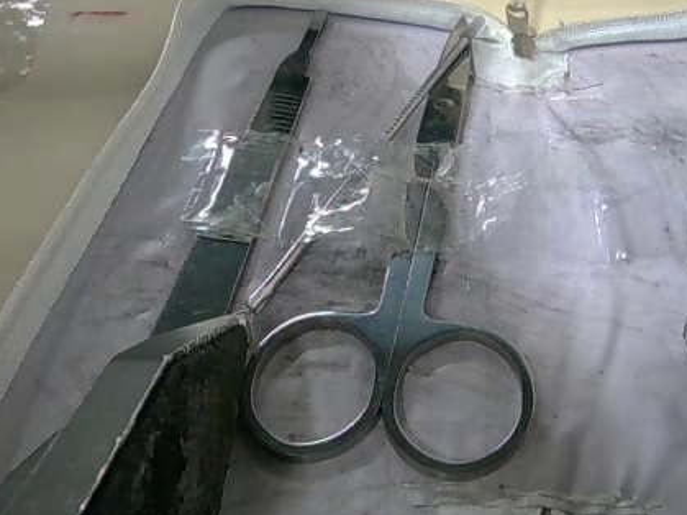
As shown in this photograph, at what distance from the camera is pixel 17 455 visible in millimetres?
92

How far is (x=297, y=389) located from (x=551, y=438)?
40 millimetres

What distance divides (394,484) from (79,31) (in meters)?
0.15

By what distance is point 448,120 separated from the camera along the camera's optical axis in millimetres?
143

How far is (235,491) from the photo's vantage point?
0.09 meters

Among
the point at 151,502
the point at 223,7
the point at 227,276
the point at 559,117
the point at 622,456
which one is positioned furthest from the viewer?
the point at 223,7

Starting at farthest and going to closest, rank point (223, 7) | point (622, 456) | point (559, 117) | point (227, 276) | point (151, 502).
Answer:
point (223, 7), point (559, 117), point (227, 276), point (622, 456), point (151, 502)

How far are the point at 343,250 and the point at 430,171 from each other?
27mm

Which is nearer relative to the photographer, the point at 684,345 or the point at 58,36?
the point at 684,345

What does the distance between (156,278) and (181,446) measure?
1.91 inches

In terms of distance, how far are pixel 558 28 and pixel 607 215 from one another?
6.7 centimetres

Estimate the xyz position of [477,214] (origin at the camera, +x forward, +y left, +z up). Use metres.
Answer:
(0.123, -0.026, 0.008)

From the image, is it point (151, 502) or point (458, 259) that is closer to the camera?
point (151, 502)

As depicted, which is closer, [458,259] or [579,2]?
[458,259]

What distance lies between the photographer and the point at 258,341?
0.352 ft

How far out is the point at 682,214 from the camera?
0.389 ft

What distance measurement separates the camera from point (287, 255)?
0.12 m

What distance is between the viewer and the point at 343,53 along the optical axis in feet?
0.53

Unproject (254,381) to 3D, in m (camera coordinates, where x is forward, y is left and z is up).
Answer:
(0.102, 0.014, -0.019)

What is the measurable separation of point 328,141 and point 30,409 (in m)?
0.08

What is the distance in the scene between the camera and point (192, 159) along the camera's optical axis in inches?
5.39

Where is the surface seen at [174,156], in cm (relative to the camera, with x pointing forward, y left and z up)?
(13.8, 3.5, 2.1)

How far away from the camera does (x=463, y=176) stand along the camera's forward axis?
0.429ft
